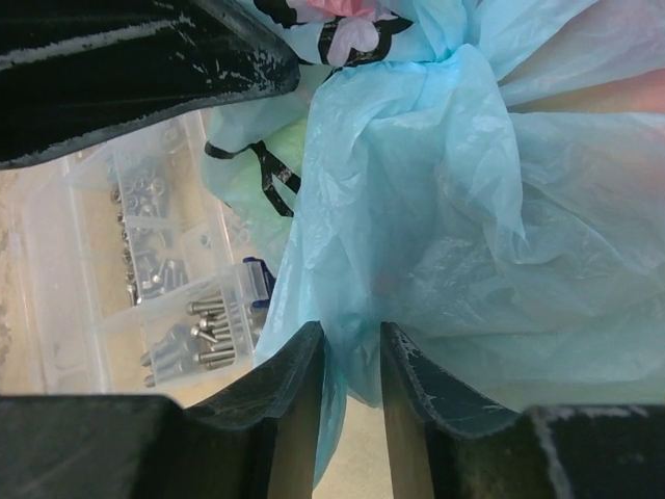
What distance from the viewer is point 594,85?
153 millimetres

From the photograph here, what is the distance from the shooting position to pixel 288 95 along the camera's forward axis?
15.0cm

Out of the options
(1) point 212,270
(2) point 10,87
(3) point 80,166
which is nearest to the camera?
(2) point 10,87

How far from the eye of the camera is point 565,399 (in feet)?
0.490

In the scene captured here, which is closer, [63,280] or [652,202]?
[652,202]

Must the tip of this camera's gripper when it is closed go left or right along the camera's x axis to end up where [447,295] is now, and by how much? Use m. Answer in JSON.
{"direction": "right", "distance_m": 0.032}

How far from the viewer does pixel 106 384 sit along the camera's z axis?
0.322 metres

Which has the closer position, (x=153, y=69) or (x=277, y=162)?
(x=153, y=69)

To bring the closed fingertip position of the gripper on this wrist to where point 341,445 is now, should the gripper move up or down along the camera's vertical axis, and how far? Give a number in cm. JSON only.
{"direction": "down", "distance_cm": 7.2}

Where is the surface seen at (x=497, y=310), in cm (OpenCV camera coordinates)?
(5.5, 2.0, 14.6)

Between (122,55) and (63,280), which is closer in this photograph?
(122,55)

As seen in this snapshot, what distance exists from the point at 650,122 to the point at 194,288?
9.30 inches

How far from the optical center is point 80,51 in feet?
0.327

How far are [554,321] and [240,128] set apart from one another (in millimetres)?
125

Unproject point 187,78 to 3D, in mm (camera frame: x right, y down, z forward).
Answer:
(-36, -43, 116)

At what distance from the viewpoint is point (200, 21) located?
10.8 cm

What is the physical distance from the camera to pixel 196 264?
0.288 meters

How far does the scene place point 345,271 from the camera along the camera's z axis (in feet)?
0.438

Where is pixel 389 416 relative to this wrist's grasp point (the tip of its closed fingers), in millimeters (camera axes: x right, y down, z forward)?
(8, 14, -34)

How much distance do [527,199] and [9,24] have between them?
0.467 feet

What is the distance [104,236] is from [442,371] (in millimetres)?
312

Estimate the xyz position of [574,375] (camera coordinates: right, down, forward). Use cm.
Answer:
(8.1, 4.2, 14.6)

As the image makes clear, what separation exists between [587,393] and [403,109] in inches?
4.41

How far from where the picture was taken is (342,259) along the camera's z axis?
0.133 metres

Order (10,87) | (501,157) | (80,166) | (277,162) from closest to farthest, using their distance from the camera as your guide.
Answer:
(10,87)
(501,157)
(277,162)
(80,166)

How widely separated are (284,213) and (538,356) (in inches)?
4.18

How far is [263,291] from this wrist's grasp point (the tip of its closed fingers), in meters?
0.101
